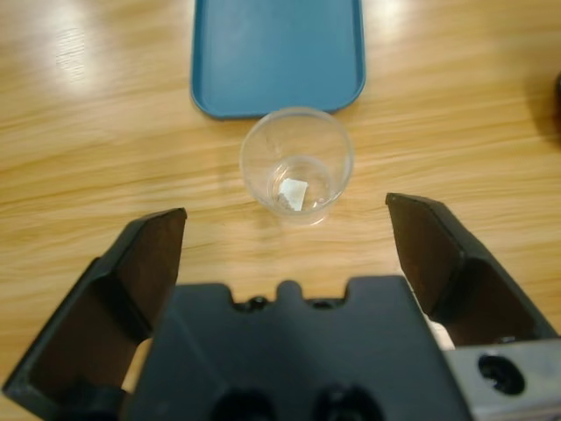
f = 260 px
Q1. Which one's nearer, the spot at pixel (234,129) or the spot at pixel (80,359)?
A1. The spot at pixel (80,359).

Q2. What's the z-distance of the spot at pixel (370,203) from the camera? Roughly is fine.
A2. 24 cm.

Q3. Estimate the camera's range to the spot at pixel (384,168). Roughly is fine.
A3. 24 cm.

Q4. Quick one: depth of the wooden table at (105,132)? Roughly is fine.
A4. 28 cm.

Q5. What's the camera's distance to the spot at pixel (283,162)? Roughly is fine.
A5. 25 cm.

